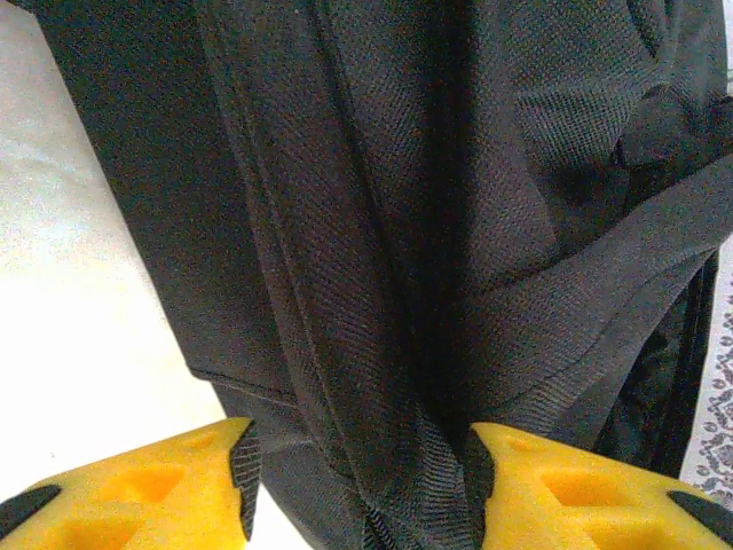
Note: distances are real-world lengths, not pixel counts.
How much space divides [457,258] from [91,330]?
0.437ft

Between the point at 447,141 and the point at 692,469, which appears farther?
the point at 692,469

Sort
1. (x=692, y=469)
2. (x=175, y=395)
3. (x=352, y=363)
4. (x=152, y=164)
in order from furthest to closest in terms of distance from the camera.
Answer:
(x=692, y=469) > (x=175, y=395) > (x=152, y=164) > (x=352, y=363)

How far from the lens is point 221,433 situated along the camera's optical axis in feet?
0.270

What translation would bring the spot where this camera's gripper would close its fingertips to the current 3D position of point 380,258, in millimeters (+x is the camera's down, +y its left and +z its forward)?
(-39, -4, 4)

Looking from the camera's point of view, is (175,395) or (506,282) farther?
(175,395)

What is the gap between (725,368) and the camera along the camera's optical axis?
24.15 inches

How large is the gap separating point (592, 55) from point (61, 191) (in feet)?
0.546

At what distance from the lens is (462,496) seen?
9.7cm

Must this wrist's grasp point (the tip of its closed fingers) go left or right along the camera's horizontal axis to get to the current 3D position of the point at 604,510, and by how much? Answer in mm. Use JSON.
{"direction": "right", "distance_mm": 32}

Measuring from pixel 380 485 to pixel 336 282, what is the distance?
0.043 m

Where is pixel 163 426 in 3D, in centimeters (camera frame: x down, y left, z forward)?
(5.9, 7.8, 17.9)

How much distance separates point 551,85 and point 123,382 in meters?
0.172

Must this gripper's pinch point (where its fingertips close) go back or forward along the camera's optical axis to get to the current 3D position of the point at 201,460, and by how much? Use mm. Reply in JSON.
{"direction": "back", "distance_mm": 22}

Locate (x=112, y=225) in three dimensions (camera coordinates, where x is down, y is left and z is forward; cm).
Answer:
(-1.9, 8.8, 16.1)

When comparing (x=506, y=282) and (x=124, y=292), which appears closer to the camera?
(x=506, y=282)

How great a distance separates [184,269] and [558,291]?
4.36 inches

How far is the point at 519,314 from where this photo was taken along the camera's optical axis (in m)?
0.100

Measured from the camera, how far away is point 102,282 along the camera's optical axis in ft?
0.525

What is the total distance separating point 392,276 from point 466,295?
17 millimetres

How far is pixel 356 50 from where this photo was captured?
8.9cm

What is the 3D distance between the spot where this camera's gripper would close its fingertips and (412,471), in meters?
0.012

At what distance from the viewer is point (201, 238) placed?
0.135m

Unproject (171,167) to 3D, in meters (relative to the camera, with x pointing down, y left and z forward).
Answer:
(-0.032, 0.054, 0.130)

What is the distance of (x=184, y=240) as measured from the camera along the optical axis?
0.140 metres

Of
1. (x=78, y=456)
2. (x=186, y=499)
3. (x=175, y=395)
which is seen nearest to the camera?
(x=186, y=499)

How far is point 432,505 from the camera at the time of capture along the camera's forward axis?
3.70 inches
